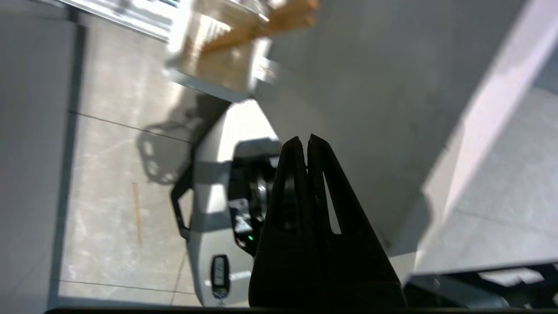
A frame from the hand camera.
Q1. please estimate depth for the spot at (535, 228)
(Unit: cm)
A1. ~143.1 cm.

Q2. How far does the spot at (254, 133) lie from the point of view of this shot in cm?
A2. ~62.9 cm.

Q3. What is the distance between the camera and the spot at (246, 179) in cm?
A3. ~71.4 cm.

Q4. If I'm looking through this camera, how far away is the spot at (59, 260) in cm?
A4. ~93.3 cm.

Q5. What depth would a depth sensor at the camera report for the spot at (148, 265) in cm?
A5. ~101.8 cm.

